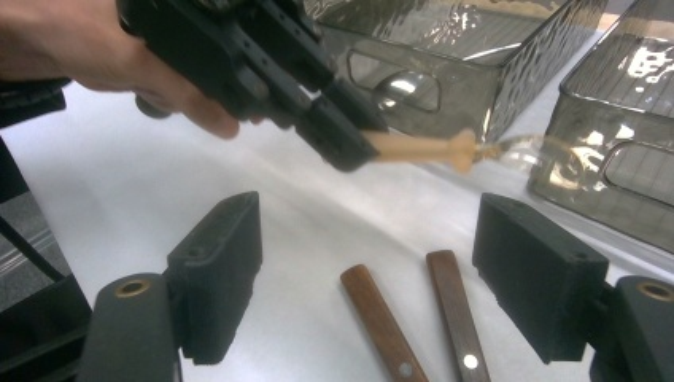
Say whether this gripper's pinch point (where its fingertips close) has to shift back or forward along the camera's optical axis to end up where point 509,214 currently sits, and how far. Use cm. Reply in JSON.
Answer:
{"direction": "back", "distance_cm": 2.7}

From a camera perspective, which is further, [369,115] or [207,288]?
[369,115]

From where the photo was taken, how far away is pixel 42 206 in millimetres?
285

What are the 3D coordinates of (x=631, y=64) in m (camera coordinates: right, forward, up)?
(0.267, 0.310, 0.114)

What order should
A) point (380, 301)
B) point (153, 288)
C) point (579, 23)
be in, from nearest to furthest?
point (153, 288) → point (380, 301) → point (579, 23)

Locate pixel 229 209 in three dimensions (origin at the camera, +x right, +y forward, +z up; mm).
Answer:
(-28, 90, -5)

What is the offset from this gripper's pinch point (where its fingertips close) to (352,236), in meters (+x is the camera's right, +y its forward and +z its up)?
(0.001, 0.112, -0.023)

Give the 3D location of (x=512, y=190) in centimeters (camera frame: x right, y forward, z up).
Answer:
(11.9, 23.3, 0.1)

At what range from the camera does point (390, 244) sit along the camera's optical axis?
21.7 cm

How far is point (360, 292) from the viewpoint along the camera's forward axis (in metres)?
0.187

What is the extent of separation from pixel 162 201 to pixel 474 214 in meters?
0.230

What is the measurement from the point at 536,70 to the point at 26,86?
34.8 cm

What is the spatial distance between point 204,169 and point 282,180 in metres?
0.072

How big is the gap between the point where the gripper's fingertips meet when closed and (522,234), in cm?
4.7

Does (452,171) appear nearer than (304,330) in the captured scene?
No

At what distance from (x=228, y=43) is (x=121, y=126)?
275 mm

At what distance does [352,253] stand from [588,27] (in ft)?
1.066

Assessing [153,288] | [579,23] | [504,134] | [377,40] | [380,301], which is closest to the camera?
[153,288]

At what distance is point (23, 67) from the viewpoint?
200 millimetres

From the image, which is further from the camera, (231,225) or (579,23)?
(579,23)

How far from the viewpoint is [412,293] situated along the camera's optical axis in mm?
193

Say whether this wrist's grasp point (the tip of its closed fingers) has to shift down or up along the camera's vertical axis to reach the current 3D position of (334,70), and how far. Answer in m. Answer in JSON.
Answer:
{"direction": "up", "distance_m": 0.073}

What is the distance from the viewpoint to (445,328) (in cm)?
17.7

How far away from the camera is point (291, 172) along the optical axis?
0.273 metres

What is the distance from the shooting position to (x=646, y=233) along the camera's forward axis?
188mm

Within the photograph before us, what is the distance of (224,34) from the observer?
14.2cm

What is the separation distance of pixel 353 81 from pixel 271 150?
0.295 feet
